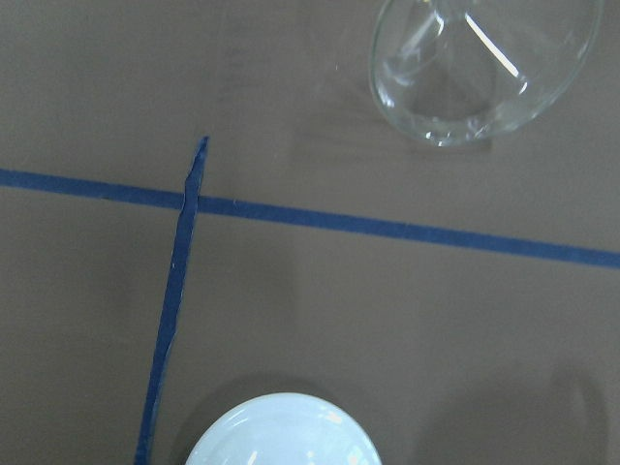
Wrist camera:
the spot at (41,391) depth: 10.1 inches
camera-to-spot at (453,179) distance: 11.5 inches
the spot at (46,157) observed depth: 10.6 inches
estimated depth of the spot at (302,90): 11.6 inches
